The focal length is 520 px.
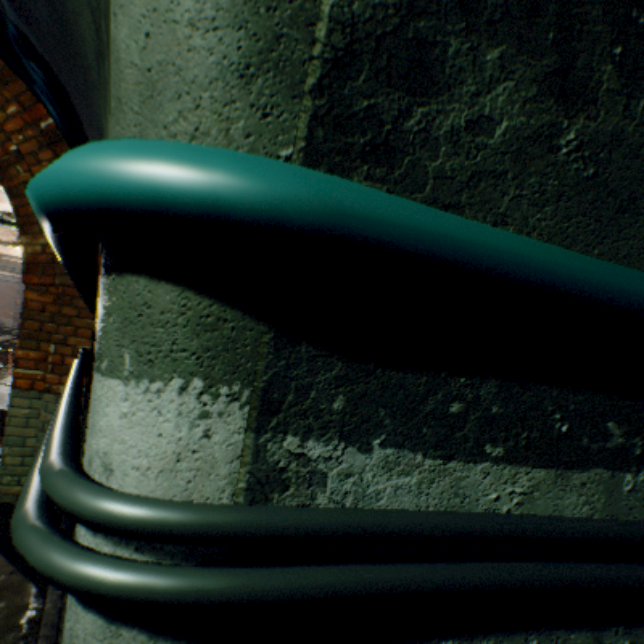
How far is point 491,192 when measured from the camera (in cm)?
97

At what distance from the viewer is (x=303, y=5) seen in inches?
32.6

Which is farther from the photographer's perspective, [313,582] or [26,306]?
[26,306]

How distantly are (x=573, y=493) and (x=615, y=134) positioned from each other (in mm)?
749

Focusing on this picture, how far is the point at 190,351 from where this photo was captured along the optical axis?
0.82 meters

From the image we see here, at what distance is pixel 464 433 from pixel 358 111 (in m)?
0.61

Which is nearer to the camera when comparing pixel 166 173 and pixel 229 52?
pixel 166 173

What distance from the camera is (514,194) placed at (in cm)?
98

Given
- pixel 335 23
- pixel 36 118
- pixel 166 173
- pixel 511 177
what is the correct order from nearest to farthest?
pixel 166 173 < pixel 335 23 < pixel 511 177 < pixel 36 118

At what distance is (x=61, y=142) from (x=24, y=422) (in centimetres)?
264

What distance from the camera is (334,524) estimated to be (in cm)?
83

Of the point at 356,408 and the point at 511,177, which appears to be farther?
the point at 511,177

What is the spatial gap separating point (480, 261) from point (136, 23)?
650 mm

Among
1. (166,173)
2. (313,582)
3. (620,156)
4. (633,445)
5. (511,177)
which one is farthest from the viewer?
(633,445)

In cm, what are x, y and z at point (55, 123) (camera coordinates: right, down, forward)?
(-240, -176, 499)

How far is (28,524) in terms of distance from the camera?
849 mm

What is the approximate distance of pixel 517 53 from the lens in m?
0.95

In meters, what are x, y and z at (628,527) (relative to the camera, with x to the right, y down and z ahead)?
(0.67, 0.45, 1.05)

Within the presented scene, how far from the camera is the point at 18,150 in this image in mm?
5006

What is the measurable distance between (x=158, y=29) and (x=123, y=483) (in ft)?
2.30

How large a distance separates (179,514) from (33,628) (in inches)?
128

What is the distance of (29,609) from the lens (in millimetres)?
3312

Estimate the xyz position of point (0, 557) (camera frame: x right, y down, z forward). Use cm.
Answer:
(-275, 204, 436)
